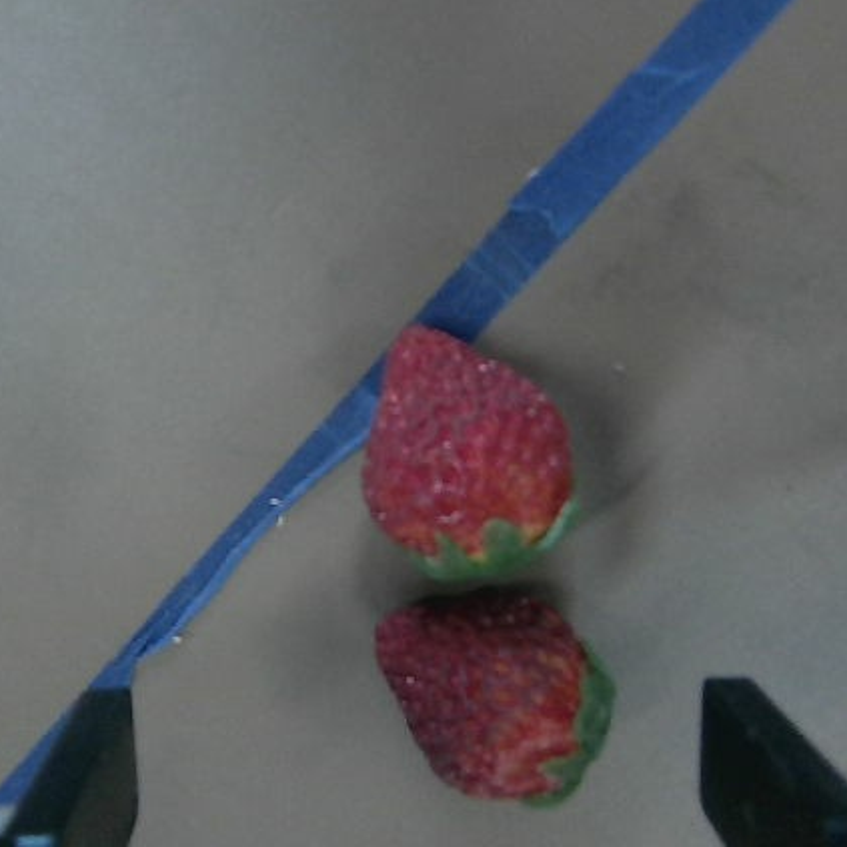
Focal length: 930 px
i need the depth for the red strawberry at (505, 697)
Roughly is fine. Write numbers in words.
fourteen centimetres
Before I do anything, I need to know how wide the red strawberry at (505, 697) is. Roughly is fine. Write numbers in words.
three centimetres
